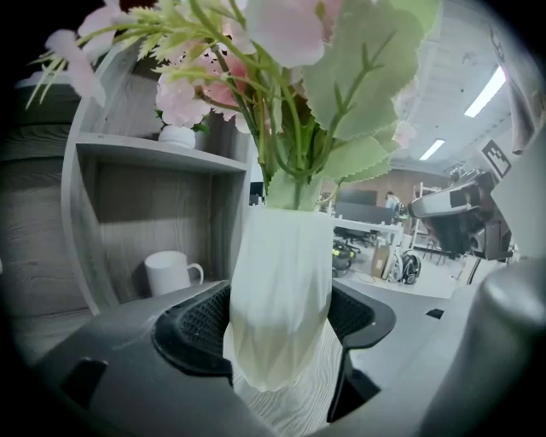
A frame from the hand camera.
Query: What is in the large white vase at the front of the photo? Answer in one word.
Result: Flowers
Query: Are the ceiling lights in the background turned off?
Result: No, the ceiling lights are on.
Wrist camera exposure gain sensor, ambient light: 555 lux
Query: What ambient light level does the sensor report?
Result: 555 lux
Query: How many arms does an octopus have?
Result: An octopus has eight arms.
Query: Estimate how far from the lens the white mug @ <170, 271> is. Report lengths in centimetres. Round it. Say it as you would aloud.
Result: nineteen centimetres
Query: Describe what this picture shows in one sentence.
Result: A white vase stands between the dark jaws of a gripper, with a grey wooden shelf unit holding a mug behind it and a cluttered, well-lit room to the right.
